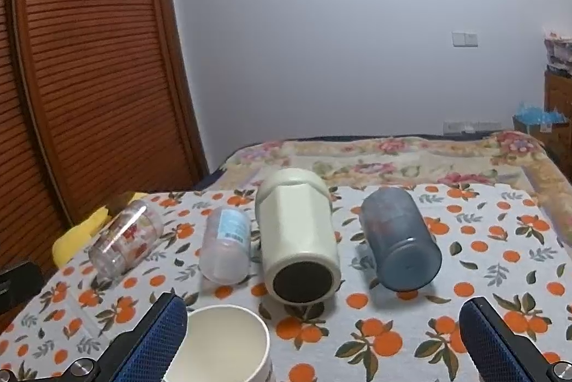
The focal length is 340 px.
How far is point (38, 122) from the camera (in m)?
0.646
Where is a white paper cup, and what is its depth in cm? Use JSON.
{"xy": [229, 372], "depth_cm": 20.4}
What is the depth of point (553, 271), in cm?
29.2
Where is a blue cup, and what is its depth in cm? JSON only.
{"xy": [400, 239], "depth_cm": 29.2}
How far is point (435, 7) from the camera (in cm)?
179.9
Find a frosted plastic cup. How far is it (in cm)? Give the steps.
Pixel: (226, 243)
Opposite edges: (201, 246), (251, 246)
Apparent size = 251 - 201 = 50 px
Actual size ≈ 5.3 cm
Distance from the camera = focal length × actual size / apparent size = 340 × 5.3 / 50 = 36.0 cm
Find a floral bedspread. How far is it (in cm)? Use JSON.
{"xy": [441, 155], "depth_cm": 128.0}
